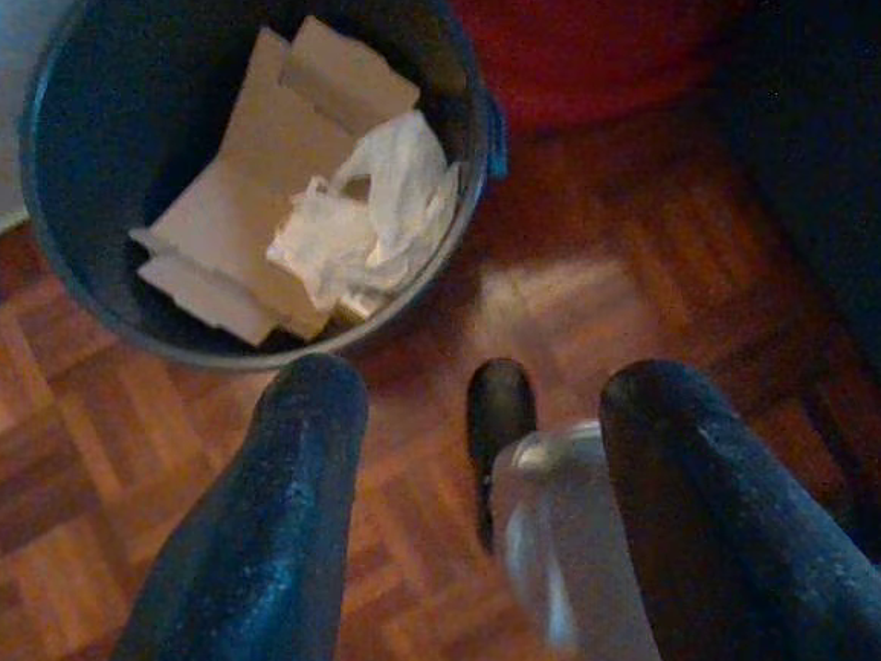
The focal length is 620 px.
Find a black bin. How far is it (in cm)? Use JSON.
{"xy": [141, 70], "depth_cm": 44.3}
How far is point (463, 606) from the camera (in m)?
0.623
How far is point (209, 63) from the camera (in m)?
0.475
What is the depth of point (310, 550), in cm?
6.1
